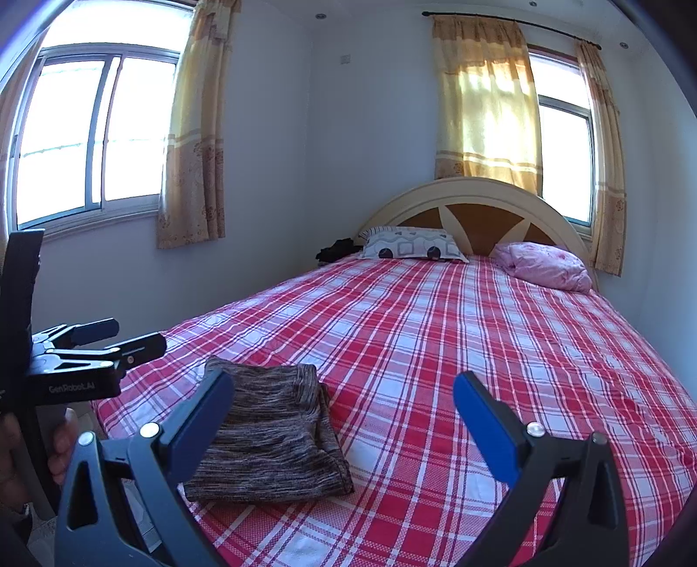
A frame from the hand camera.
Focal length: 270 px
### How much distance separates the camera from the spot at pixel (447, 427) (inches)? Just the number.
14

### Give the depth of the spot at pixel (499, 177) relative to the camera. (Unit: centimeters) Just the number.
146

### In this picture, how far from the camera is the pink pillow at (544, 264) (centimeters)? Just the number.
110

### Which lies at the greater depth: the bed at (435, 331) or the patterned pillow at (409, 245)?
patterned pillow

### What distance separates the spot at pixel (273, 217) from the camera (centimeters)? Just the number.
190

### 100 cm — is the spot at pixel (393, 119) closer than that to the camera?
no

